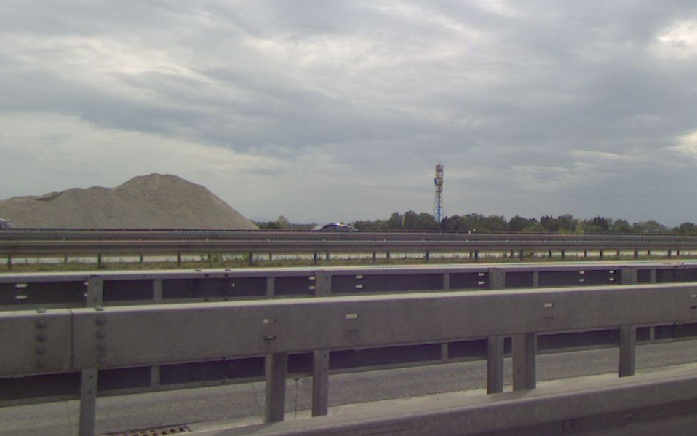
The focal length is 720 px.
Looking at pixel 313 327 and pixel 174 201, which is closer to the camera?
pixel 313 327

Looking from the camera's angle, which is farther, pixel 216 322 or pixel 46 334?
pixel 216 322

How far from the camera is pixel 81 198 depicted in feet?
256

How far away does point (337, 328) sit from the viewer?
30.5ft

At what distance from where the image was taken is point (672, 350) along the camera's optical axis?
7.99 meters

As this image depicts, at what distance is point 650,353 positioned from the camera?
778cm

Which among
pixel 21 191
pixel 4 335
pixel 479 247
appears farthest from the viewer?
pixel 21 191

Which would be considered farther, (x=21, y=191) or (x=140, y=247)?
(x=21, y=191)

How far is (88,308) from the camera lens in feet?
13.0

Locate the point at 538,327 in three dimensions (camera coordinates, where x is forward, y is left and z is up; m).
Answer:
(3.29, -0.89, -0.49)

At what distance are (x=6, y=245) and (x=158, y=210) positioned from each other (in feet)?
208

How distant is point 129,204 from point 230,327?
73903mm

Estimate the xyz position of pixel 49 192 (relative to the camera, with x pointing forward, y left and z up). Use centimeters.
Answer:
(7923, 3134, 266)

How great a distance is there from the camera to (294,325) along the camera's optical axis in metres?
9.46

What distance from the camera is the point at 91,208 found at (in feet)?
253

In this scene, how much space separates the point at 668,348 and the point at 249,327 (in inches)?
202

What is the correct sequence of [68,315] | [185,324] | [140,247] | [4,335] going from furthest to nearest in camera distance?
[140,247]
[185,324]
[4,335]
[68,315]

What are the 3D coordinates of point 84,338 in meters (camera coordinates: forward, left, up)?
(8.58, 2.99, -1.32)

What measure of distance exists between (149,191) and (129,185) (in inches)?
85.7

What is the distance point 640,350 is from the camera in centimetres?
801

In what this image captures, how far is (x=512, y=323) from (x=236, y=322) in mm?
6957

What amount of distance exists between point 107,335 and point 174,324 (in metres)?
0.91

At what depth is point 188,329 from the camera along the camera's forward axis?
9.07 meters
